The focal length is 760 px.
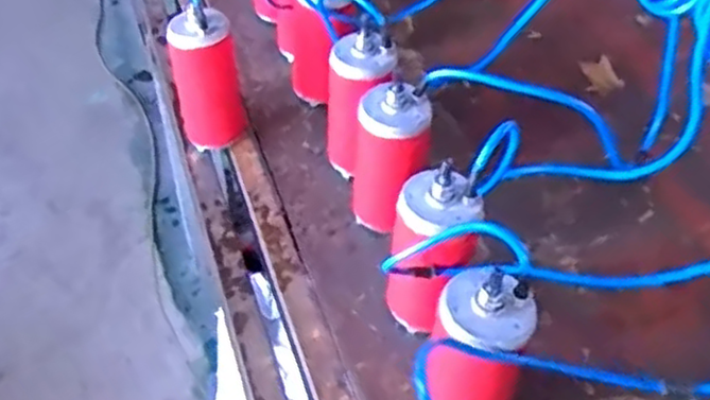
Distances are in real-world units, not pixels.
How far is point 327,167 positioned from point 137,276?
910 mm

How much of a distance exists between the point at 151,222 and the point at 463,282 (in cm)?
131.1

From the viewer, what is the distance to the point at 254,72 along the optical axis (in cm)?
106.6

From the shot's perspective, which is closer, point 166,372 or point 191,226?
point 166,372

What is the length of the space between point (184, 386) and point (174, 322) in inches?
5.80

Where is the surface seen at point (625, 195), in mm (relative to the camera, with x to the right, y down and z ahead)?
(314, -7, 939)

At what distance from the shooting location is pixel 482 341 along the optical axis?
61.4cm

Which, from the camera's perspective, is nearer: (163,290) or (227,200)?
(227,200)

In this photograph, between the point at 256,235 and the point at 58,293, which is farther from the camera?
the point at 58,293

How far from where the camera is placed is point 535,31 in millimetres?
1122

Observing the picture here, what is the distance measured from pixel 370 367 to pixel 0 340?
1.188 metres

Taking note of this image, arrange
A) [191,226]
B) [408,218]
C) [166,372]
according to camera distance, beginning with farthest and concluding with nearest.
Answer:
[191,226]
[166,372]
[408,218]

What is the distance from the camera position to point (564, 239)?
88.9cm

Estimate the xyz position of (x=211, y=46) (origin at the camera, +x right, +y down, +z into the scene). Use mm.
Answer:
(-168, -180, 863)

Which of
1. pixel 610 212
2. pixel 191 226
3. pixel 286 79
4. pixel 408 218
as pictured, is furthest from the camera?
pixel 191 226

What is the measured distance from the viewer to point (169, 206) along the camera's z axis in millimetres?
1840

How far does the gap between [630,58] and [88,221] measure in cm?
122.6

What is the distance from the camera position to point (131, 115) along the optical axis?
1984 millimetres

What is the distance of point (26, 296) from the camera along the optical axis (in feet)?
5.509

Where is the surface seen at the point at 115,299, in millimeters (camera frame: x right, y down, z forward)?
(-539, 225, 1667)

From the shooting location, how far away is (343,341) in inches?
31.44

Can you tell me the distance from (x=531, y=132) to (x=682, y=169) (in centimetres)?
18.7

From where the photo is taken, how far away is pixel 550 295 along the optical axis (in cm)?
83.7
